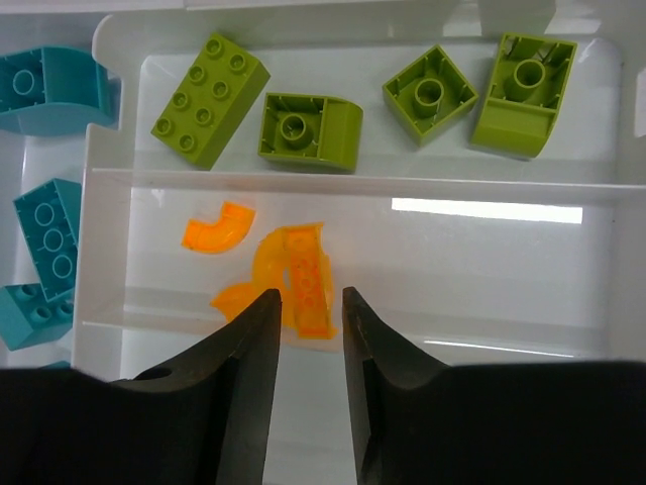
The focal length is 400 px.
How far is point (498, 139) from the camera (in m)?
0.186
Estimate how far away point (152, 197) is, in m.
0.233
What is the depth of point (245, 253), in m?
0.222
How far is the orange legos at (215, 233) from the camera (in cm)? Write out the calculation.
True span ≈ 3.0 cm
Opposite edges: (208, 252), (228, 201)
Span in the image = √((228 − 208)² + (252 − 201)²) = 55 px
Depth = focal length × true span / span in the image = 400 × 3.0 / 55 = 21.8 cm
